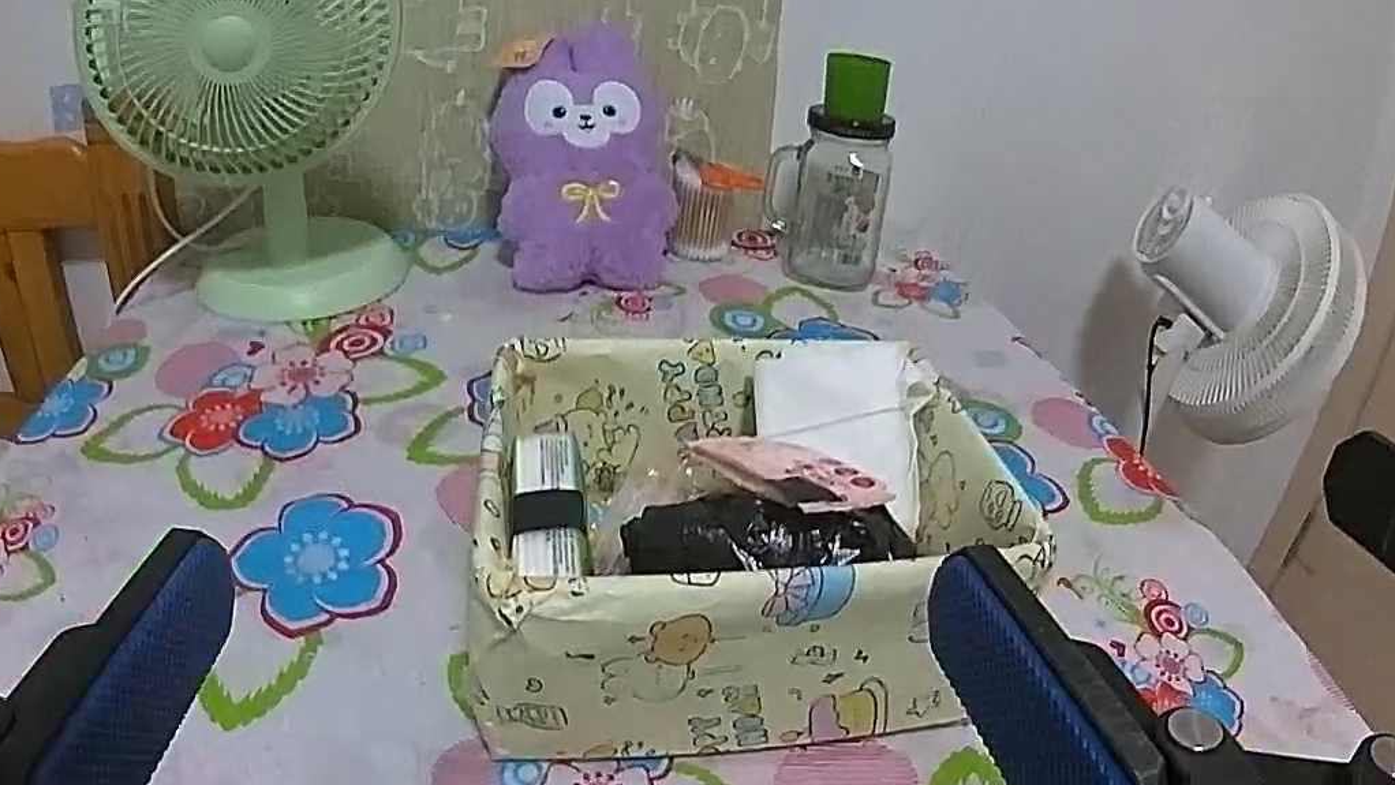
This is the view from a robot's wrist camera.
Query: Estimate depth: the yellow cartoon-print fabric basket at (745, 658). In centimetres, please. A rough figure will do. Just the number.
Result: 25
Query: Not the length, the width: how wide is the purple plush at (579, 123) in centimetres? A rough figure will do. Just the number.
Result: 13
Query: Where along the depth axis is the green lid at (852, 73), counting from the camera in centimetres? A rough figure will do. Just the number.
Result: 62
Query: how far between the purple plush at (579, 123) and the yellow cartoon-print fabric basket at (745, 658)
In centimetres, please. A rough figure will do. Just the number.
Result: 48
